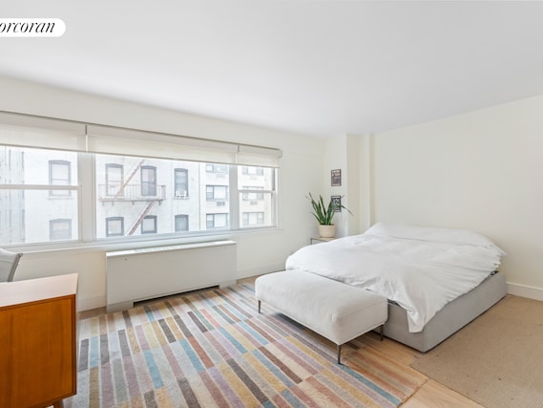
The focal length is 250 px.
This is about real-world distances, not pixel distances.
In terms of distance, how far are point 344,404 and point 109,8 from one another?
287cm

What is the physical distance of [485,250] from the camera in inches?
116

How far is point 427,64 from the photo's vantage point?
89.4 inches

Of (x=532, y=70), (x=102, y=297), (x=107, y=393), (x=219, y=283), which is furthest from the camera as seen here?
(x=219, y=283)

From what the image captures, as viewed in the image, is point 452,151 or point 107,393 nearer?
point 107,393

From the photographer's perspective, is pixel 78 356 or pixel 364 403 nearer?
pixel 364 403

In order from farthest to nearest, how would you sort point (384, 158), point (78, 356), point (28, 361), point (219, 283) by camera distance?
point (384, 158)
point (219, 283)
point (78, 356)
point (28, 361)

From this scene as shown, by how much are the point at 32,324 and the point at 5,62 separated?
229 centimetres

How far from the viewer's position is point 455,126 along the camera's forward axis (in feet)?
12.0

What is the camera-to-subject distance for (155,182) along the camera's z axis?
11.1 ft

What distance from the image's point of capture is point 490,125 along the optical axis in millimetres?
3372

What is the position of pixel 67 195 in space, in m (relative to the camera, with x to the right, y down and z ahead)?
(-2.31, -0.10, 2.77)

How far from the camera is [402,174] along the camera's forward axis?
4279 millimetres

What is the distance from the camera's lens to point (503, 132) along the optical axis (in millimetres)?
3274

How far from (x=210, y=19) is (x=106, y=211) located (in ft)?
8.15

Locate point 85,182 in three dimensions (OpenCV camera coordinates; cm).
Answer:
(-215, -25, 283)

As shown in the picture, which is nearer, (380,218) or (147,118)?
(147,118)

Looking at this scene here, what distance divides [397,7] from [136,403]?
297cm

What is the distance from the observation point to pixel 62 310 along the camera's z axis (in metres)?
1.46

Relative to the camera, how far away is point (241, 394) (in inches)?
63.6

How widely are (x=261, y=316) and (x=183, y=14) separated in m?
2.73

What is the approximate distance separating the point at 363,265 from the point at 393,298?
408 millimetres

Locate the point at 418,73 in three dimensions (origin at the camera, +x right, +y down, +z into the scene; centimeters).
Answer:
(141, -126, 242)
